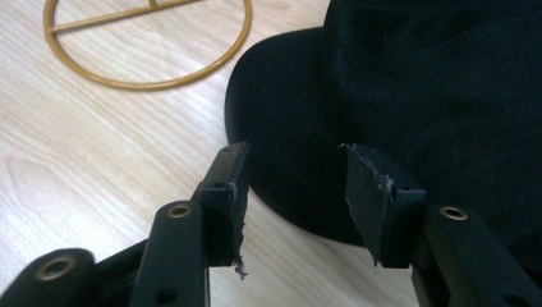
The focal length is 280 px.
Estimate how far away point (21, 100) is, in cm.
18.5
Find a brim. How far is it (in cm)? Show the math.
Pixel: (279, 118)
Opposite edges: (266, 39), (302, 227)
Apparent size = sqrt((302 - 266)^2 + (227 - 39)^2) = 191 px
Actual size ≈ 13.2 cm
Distance = focal length * actual size / apparent size = 280 * 13.2 / 191 = 19.4 cm
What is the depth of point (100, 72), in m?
0.200
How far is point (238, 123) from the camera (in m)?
0.178
